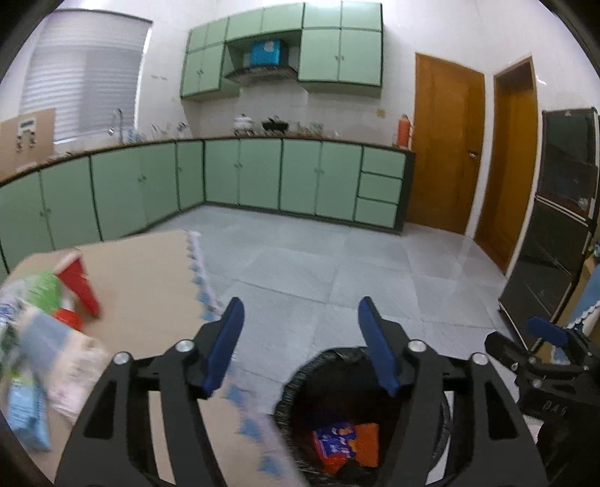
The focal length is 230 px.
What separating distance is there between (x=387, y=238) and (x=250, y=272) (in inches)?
49.25

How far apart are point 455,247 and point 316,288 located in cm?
158.5

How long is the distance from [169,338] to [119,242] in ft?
1.086

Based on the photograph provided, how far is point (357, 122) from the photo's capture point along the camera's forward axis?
2201 millimetres

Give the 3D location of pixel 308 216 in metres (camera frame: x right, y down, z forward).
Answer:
(0.059, -0.288, 2.194)

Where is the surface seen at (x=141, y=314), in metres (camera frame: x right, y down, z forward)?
(-0.195, 0.083, 0.220)

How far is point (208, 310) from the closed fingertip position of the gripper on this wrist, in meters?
0.164

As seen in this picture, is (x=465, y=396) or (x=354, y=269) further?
(x=354, y=269)

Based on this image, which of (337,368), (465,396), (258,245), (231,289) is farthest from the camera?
(258,245)

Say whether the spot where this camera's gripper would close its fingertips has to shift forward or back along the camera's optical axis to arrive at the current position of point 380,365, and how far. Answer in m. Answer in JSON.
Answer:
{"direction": "back", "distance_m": 0.051}

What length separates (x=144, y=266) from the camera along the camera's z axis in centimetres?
31.5

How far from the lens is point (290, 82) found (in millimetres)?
2188

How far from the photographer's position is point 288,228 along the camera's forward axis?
1.954m

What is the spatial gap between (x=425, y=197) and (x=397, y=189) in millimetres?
731

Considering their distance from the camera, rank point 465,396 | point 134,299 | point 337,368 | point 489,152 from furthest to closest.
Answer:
1. point 489,152
2. point 337,368
3. point 134,299
4. point 465,396

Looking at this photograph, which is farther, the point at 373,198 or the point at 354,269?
the point at 373,198

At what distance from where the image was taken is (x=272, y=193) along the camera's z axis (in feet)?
7.225

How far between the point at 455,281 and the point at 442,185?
1396 millimetres

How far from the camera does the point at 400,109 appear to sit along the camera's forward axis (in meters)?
2.007

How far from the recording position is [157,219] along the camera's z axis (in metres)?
1.811

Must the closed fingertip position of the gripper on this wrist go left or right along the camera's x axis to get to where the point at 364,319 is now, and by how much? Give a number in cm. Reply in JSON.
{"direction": "right", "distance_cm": 3.1}

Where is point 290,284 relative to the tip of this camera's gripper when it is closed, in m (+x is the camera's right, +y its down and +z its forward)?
(-0.062, 0.167, 1.073)

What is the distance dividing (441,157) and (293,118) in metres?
1.736

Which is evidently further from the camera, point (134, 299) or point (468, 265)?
point (468, 265)

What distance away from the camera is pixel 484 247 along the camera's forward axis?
193.8cm

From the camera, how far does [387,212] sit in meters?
1.958

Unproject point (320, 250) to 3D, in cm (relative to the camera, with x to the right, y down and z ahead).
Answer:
(12.2, 2.5, 161.6)
